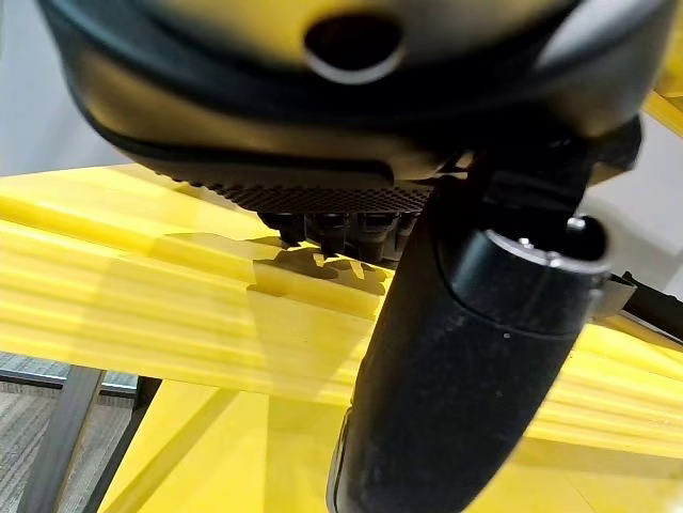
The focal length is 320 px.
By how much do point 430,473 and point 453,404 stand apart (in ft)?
0.06

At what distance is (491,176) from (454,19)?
2.4cm

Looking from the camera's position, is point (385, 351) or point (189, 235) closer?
point (385, 351)

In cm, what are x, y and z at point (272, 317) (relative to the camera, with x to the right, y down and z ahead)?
(-2.7, 1.6, 10.3)

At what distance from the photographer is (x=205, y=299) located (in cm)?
10.3

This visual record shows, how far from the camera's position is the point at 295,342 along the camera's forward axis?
4.15 inches

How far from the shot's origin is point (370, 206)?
81 millimetres

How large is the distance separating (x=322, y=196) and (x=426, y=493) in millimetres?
72

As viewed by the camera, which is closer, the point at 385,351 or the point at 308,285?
the point at 385,351

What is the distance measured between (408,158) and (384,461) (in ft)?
0.21

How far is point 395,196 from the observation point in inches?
2.93

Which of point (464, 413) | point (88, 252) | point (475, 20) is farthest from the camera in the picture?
point (88, 252)

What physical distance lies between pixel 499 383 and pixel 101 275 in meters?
0.11

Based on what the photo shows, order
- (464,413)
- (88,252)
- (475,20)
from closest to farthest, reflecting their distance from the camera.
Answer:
(475,20) < (464,413) < (88,252)

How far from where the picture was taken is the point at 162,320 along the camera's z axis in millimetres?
104

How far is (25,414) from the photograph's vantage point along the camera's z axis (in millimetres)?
782

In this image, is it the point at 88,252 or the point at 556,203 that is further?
the point at 88,252

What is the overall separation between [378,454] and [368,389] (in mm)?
14

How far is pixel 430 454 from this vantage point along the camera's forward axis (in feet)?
0.23

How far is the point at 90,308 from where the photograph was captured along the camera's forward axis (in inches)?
3.99

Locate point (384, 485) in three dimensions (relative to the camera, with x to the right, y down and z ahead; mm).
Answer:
(6, 50, 75)

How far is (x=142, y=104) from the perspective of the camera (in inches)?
1.96

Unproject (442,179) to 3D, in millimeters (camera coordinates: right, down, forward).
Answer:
(17, -18, 66)
